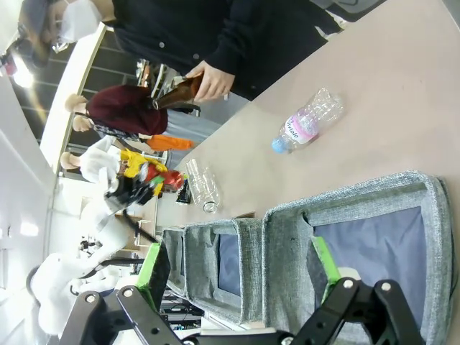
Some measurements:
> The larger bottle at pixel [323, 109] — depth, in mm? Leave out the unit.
417
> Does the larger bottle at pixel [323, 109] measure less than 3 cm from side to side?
No
